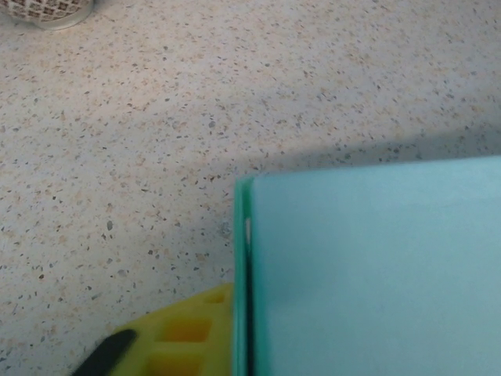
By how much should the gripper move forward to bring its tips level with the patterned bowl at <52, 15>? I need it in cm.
Still 18.8 cm.
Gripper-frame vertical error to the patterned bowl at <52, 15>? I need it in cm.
It's 8.5 cm up in the gripper's frame.
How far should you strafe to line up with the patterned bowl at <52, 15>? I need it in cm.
Something like 15.2 cm to the left.
